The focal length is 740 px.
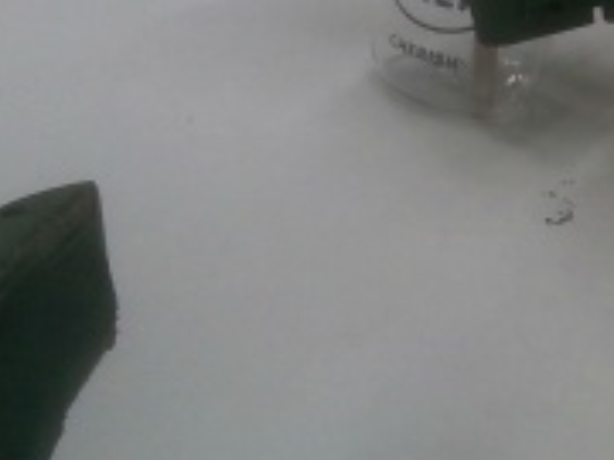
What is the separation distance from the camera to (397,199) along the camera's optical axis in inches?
9.17

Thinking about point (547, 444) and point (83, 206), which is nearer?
point (83, 206)

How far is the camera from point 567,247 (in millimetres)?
221

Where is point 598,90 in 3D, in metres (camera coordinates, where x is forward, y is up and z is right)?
(0.310, 0.061, 0.128)

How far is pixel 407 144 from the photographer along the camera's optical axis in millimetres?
260

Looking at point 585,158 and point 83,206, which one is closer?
point 83,206

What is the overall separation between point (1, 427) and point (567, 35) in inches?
13.60

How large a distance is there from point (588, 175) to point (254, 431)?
157mm

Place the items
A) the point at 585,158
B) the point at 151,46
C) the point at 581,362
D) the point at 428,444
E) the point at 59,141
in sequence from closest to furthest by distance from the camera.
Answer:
the point at 428,444 < the point at 581,362 < the point at 59,141 < the point at 585,158 < the point at 151,46

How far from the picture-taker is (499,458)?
0.161 metres

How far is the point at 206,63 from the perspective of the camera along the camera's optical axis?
0.297 m

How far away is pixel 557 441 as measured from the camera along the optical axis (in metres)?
0.165

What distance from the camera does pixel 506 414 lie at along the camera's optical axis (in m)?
0.171

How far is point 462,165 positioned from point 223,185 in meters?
0.082

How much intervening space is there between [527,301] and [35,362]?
15.0cm

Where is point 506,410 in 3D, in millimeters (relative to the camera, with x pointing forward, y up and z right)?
(171, -41, 46)

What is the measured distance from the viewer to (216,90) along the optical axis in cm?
27.9
